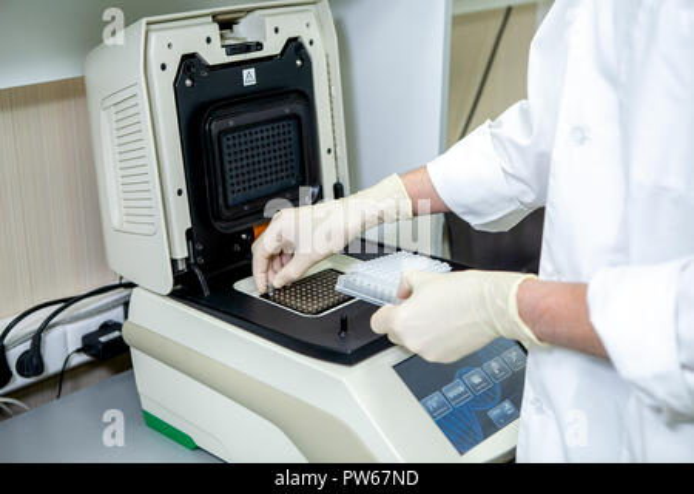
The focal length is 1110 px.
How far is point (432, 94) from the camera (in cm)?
166.2
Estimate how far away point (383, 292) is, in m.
1.422
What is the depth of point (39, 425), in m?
1.541
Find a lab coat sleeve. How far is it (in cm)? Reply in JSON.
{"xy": [494, 172], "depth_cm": 142.8}
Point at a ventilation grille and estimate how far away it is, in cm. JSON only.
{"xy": [130, 164], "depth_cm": 146.6}
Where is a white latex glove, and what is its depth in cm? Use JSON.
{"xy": [454, 314], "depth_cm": 126.0}
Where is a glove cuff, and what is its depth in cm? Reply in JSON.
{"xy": [515, 314], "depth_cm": 119.2}
